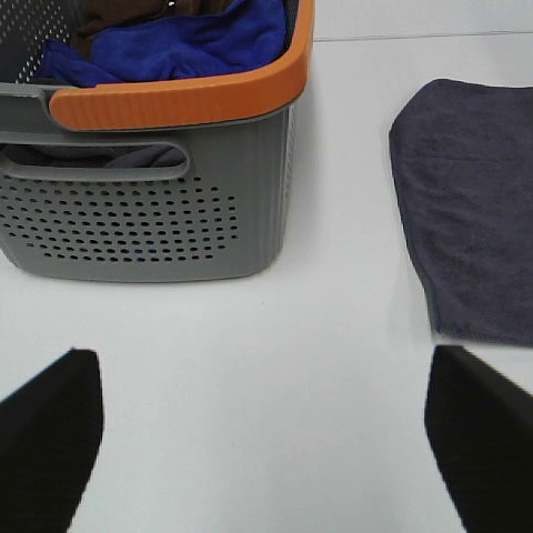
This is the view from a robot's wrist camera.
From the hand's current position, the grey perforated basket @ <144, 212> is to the left.
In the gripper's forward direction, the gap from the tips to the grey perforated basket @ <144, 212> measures 256mm.
